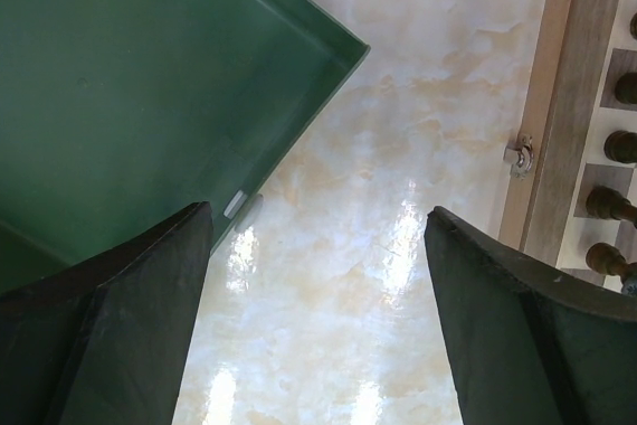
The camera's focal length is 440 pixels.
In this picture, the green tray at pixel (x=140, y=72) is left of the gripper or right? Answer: Left
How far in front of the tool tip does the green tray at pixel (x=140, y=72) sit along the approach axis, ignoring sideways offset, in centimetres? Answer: Approx. 9.6 centimetres
